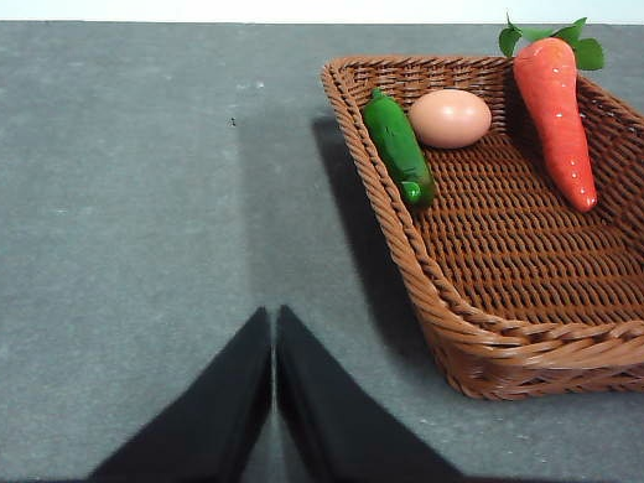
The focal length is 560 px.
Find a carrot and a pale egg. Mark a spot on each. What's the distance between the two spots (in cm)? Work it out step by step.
Carrot: at (555, 118), depth ≈ 40.5 cm
Pale egg: at (450, 118), depth ≈ 42.9 cm
Offset across the image ≈ 6.7 cm
Depth offset = 42.9 - 40.5 = 2.4 cm
Total distance = √(offset across the image² + depth offset²) = √(6.7² + 2.4²) = 7.1 cm
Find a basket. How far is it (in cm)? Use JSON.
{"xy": [513, 260], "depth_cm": 33.5}
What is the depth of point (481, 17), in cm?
77.4
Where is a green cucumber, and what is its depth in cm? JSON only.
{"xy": [400, 147], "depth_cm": 36.9}
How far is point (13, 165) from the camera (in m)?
0.43
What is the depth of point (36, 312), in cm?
30.1
